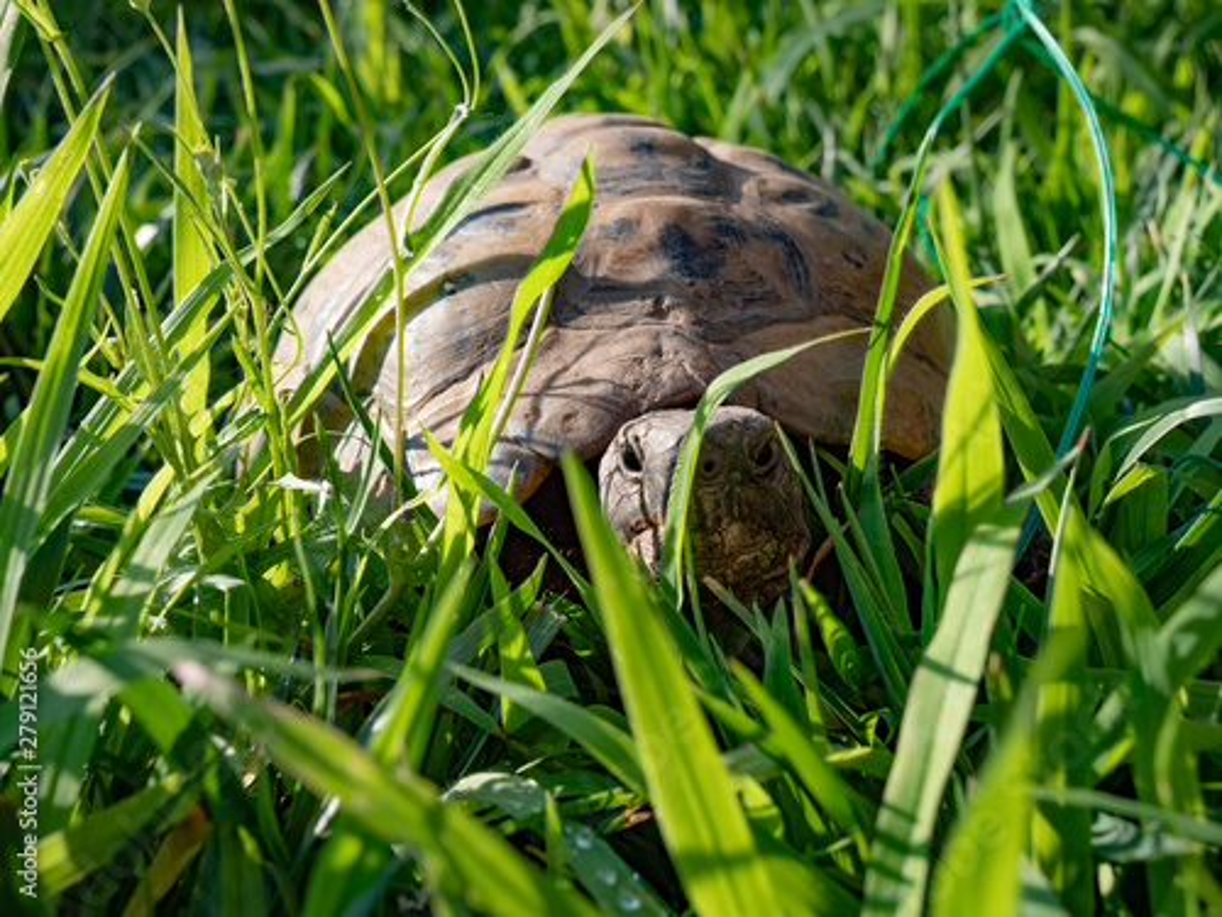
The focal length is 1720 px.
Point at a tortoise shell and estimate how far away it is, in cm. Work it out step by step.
Pixel: (634, 301)
Edges: (296, 316), (927, 287)
Apparent size = √((927 − 296)² + (316 − 287)²) = 632 px
True size ≈ 14.0 cm
Distance from the camera = focal length × true size / apparent size = 1720 × 14.0 / 632 = 38.1 cm
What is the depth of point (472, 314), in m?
0.376
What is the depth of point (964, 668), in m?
0.239
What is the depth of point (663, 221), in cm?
38.6
